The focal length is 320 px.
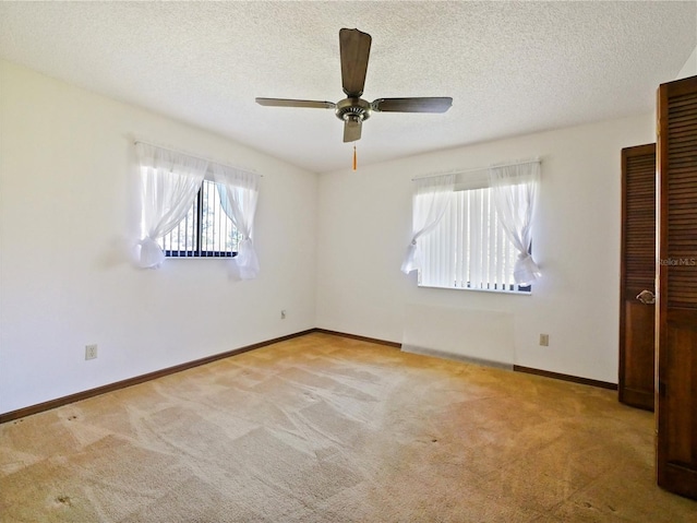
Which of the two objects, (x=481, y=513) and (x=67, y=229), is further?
(x=67, y=229)

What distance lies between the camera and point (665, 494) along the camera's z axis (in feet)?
5.40

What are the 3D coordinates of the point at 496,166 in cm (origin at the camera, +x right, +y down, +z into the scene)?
(166, -107, 361)

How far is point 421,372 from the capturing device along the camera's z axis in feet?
11.2

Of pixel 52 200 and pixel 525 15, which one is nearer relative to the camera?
pixel 525 15

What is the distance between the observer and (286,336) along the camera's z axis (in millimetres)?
4643

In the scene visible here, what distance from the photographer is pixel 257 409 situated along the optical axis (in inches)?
98.8

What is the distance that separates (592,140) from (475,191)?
116 centimetres

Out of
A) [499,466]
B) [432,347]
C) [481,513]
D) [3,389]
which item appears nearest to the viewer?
[481,513]

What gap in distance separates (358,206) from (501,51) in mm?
2860

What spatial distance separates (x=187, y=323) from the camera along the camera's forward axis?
11.2 feet

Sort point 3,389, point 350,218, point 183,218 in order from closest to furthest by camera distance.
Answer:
point 3,389 → point 183,218 → point 350,218

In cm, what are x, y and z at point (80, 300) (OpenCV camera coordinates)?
(-222, 32, 265)

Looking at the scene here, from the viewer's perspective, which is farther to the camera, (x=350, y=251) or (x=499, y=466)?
(x=350, y=251)

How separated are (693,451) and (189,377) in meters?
3.65

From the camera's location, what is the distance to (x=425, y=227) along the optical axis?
161 inches

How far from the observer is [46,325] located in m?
2.48

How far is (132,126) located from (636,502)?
4404 mm

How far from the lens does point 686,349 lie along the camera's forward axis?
5.34 feet

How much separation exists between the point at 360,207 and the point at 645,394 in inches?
142

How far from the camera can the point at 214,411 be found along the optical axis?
2.49 meters

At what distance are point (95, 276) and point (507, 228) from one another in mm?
3992

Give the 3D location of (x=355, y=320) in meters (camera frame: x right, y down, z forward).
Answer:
(0.10, 0.88, 4.78)
